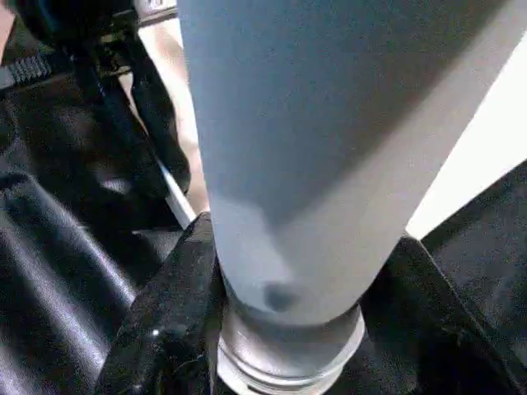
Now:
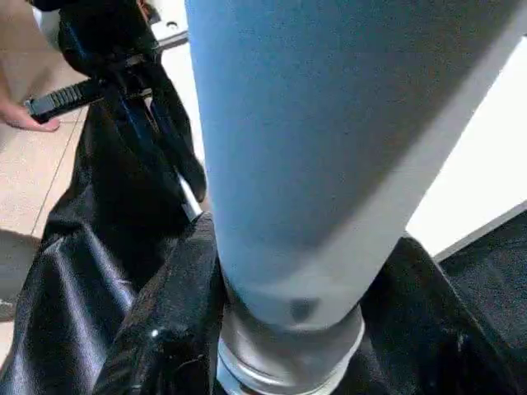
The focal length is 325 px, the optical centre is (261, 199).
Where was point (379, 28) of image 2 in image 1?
on the gripper
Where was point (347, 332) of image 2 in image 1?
on the gripper
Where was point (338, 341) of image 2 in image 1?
on the gripper
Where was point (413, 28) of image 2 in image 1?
on the gripper
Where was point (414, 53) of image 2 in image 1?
on the gripper
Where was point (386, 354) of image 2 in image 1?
on the gripper
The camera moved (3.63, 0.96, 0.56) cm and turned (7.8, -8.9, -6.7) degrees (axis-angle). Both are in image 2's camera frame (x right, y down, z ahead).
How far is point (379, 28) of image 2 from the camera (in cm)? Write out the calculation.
Same point in image 1: it moves with the camera, so can't triangulate
Depth ≈ 3.4 cm
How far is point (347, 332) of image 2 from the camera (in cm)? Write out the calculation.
Same point in image 1: it moves with the camera, so can't triangulate
Depth ≈ 9.3 cm
